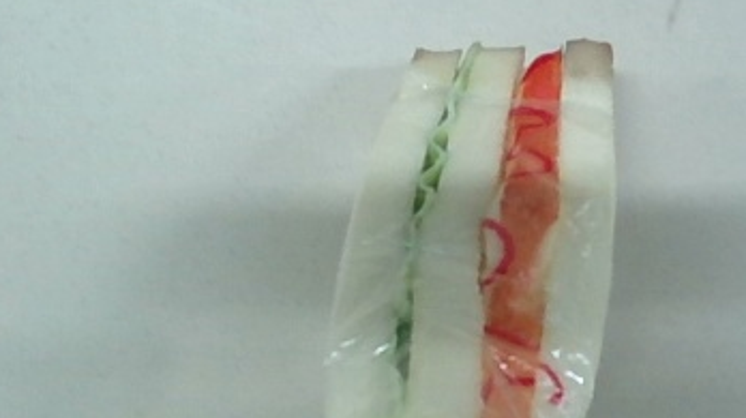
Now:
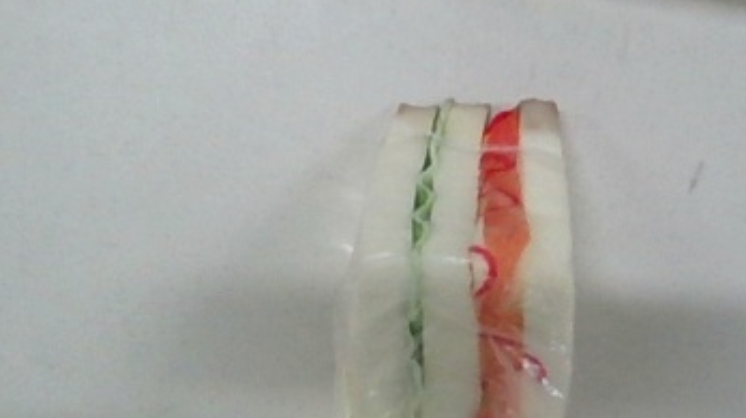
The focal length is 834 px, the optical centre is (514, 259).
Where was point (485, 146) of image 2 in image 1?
moved
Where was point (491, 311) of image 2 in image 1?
moved
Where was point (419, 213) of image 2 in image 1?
moved
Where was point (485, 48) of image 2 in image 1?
out of view
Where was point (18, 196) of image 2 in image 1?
out of view
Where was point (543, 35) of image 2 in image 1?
out of view
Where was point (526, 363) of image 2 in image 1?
moved
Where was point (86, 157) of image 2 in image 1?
out of view
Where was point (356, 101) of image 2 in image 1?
out of view
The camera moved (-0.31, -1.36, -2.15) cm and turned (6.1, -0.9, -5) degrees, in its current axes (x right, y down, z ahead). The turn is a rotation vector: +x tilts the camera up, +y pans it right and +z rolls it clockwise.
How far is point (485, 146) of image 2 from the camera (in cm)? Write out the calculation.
In image 1: it moved, so can't triangulate
Depth by eye ~ 18.7 cm
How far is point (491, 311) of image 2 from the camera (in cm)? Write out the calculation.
In image 1: it moved, so can't triangulate
Depth by eye ~ 16.7 cm
